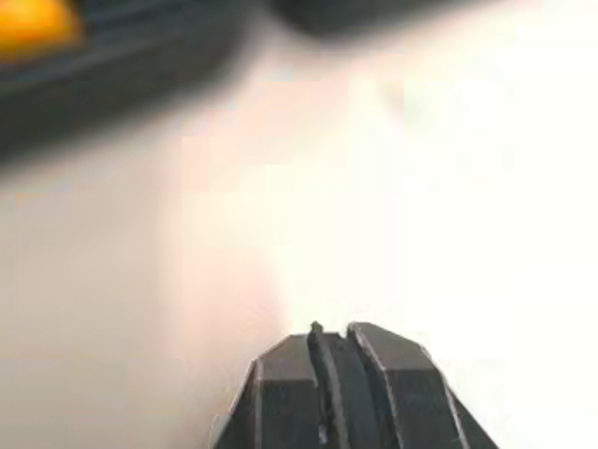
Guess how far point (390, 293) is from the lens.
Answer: approximately 134 mm
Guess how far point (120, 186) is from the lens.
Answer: approximately 139 mm
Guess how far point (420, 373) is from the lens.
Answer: approximately 74 mm
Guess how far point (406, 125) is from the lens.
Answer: approximately 159 mm
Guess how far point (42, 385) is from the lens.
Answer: approximately 115 mm
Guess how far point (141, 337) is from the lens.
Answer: approximately 122 mm
